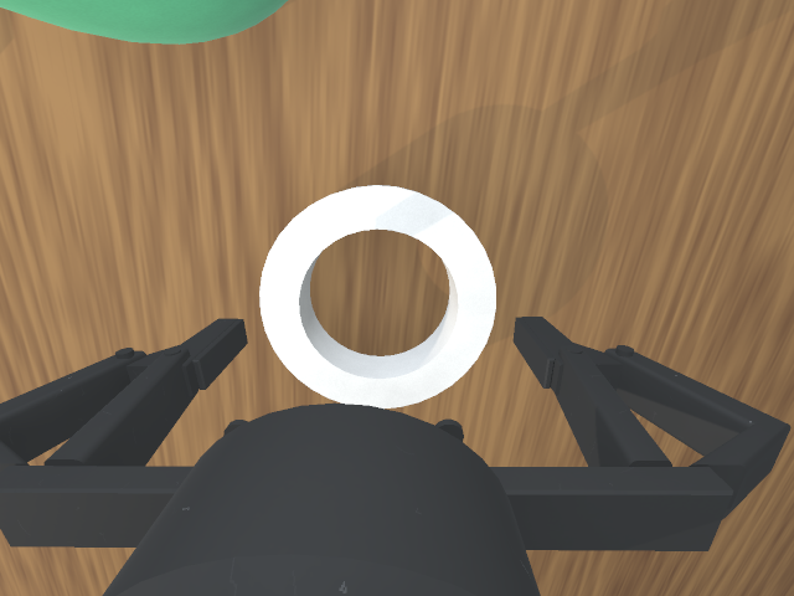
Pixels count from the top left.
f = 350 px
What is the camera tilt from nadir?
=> 19°.
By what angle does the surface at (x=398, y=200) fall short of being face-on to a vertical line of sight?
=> 0°.
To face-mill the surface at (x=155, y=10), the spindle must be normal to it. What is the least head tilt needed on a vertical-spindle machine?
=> 87°.
